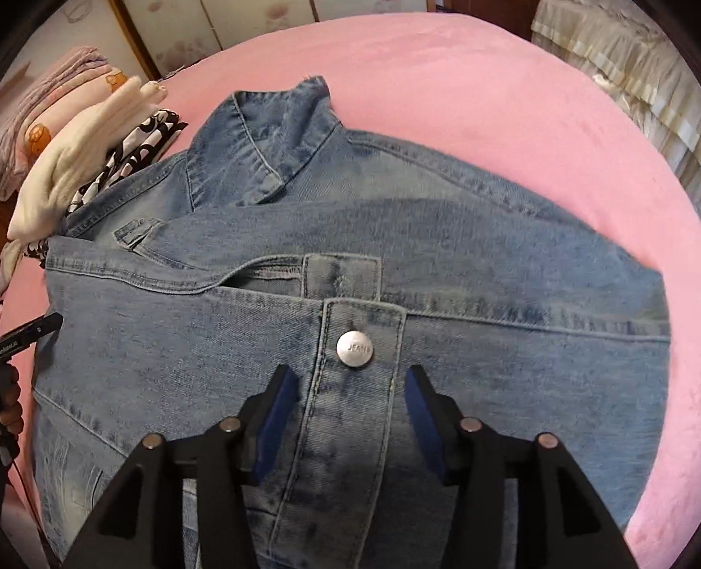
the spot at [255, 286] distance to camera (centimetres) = 14.2
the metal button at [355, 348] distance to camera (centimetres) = 11.8
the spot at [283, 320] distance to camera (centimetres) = 12.9
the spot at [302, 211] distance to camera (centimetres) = 16.4
